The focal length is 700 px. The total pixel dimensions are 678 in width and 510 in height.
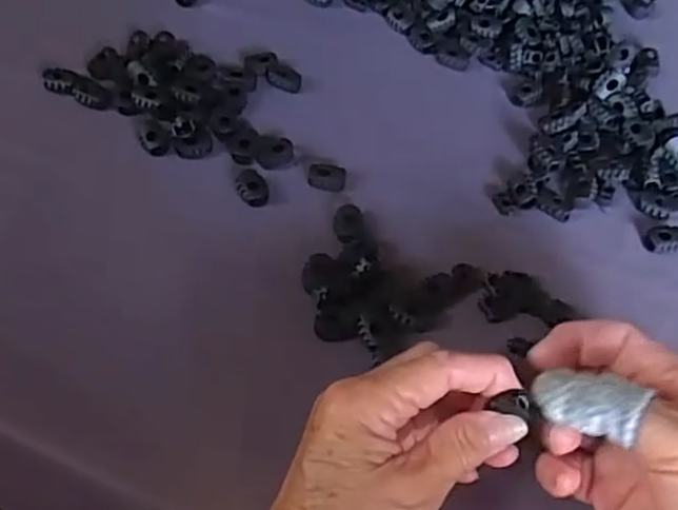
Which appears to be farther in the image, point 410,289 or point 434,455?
point 410,289

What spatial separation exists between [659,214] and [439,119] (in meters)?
0.15

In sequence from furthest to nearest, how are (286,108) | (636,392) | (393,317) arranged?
1. (286,108)
2. (393,317)
3. (636,392)

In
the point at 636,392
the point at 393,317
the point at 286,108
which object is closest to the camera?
the point at 636,392

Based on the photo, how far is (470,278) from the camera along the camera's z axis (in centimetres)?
38.6

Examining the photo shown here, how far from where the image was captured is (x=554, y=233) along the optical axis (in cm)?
40.6

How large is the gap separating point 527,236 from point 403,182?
8.2 centimetres

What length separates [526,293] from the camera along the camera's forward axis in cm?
38.5

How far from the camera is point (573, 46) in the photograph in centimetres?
47.7

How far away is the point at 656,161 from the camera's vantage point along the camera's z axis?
1.413 feet

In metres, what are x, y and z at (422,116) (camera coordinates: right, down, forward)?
(0.056, -0.092, 0.469)

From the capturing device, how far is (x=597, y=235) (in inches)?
16.13

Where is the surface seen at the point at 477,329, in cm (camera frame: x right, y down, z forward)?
(7.3, 3.9, 37.3)

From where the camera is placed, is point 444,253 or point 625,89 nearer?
point 444,253

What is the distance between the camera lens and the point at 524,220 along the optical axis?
41.2cm

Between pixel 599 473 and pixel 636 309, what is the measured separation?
11.3cm

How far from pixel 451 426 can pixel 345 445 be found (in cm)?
4.7

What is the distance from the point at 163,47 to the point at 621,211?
1.013 feet

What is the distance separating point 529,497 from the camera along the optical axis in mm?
310

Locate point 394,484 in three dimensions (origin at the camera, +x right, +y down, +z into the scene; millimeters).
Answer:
(21, 85, 262)

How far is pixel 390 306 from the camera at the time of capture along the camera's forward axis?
370mm

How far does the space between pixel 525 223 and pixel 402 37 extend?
0.17 metres

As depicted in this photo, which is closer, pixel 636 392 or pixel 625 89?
pixel 636 392
